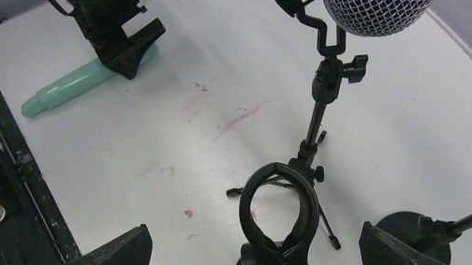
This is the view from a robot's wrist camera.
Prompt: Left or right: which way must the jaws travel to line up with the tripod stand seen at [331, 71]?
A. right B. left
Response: A

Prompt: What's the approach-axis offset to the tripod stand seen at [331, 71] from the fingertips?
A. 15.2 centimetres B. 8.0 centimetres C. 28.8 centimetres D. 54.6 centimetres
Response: A

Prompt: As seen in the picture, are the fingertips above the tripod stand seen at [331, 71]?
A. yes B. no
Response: B

